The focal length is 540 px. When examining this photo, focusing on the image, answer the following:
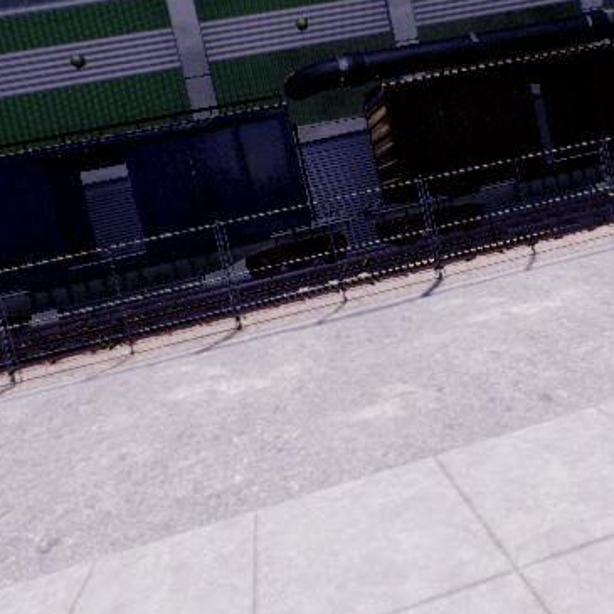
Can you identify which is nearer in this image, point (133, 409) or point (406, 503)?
point (406, 503)

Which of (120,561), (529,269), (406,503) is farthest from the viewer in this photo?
(529,269)

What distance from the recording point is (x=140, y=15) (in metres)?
18.5

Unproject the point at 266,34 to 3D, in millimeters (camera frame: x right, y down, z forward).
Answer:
(-1503, -10151, 18898)

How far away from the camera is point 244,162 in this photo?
14.7 meters

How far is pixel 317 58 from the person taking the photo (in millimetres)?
19169

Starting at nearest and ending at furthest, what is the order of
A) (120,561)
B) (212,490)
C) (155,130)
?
(120,561) → (212,490) → (155,130)

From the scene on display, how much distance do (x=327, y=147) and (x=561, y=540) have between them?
18.7 meters

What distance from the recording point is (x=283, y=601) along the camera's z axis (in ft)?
9.61

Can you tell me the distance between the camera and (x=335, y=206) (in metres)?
20.4

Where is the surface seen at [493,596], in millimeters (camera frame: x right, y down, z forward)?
(845, 1265, 2563)

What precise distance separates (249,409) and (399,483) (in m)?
3.81

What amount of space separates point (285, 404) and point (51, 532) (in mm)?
2742

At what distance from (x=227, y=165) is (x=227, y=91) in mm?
6075

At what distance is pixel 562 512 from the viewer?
116 inches

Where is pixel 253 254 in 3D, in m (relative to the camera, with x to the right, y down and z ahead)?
(-1.47, -1.54, 15.24)

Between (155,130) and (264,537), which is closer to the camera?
(264,537)

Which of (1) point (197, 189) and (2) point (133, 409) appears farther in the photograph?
(1) point (197, 189)

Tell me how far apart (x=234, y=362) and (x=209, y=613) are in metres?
6.06

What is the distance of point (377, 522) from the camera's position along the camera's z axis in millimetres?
3336

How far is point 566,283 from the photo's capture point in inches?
349

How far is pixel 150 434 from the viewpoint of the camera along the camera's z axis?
7.28m

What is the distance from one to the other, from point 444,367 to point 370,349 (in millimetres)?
1784
